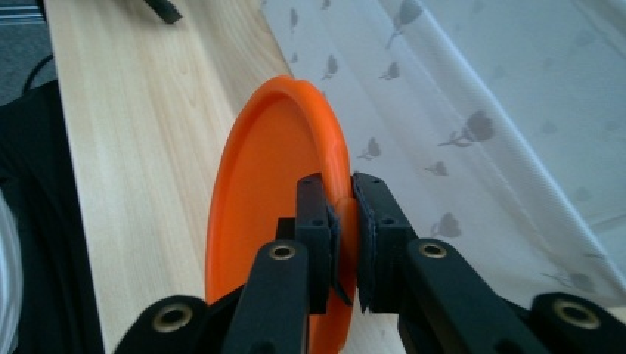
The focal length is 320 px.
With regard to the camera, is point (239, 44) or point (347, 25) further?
point (239, 44)

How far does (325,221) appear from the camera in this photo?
80 mm

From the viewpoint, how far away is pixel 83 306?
32.3 cm

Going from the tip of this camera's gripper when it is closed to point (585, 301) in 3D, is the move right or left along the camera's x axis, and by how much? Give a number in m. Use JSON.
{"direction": "right", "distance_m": 0.041}

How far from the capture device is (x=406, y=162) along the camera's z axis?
25.7cm

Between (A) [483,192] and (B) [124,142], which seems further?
(B) [124,142]

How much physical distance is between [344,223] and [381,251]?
17 mm

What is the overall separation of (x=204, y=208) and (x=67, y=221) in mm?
177

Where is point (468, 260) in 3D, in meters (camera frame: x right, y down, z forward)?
(0.111, 0.058, 0.226)

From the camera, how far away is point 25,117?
38.6cm

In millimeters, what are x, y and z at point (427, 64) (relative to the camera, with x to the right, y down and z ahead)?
(77, -76, 212)

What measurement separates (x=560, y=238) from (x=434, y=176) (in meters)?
0.084

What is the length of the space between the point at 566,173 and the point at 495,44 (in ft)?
0.644

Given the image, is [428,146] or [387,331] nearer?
[428,146]

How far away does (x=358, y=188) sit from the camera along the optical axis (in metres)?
0.100

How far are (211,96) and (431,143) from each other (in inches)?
10.23

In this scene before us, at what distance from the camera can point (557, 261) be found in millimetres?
171

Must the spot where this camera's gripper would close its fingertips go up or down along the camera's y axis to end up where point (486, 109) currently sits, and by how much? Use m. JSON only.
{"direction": "up", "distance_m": 0.048}

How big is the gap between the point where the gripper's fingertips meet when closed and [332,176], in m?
0.014

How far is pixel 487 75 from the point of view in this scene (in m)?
0.465

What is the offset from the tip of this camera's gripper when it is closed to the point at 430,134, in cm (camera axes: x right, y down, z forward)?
(7.4, -3.8, 11.3)

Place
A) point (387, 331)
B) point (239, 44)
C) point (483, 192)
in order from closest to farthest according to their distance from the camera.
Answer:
point (483, 192), point (387, 331), point (239, 44)

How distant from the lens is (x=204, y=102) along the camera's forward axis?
368mm

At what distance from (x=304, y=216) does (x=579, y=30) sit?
0.445 meters

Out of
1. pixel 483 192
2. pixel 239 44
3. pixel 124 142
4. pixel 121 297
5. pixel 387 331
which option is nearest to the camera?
pixel 483 192

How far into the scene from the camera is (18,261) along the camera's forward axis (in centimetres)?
29.5

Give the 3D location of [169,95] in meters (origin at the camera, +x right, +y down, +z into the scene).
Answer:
(-0.161, -0.094, 0.361)
